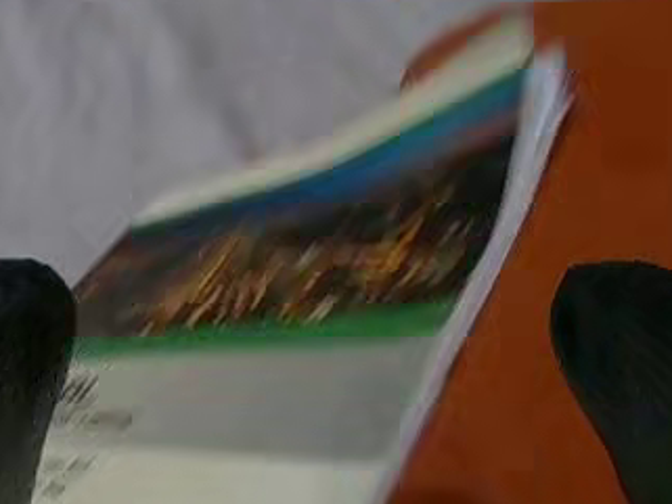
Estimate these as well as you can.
Q1. the spot at pixel (x=354, y=65) further than 22 centimetres from cam
(Y/N)
A1. Y.

Q2. Could you estimate how far the spot at pixel (x=13, y=415) is from the camera? Round it. Write numbers in words.
A2. Eight centimetres.

Q3. Compute the depth of the spot at pixel (x=275, y=233) in camera coordinates. Round it. Write numbers in words.
A3. Twenty-five centimetres.

Q4. What's the depth to the spot at pixel (x=608, y=356)? Round it. Write numbers in words.
A4. Nine centimetres.

Q5. Given the spot at pixel (x=323, y=448) and the spot at pixel (x=145, y=321), return the one closer to the camera.
A5. The spot at pixel (x=323, y=448).

Q6. What is the direct line distance between the spot at pixel (x=323, y=448) and the spot at pixel (x=13, y=415)? Round it. Write numbers in words.
A6. Nine centimetres.

Q7. Could you estimate how far the spot at pixel (x=229, y=300) is from the camera? Round it. Write numbers in words.
A7. Twenty-three centimetres.

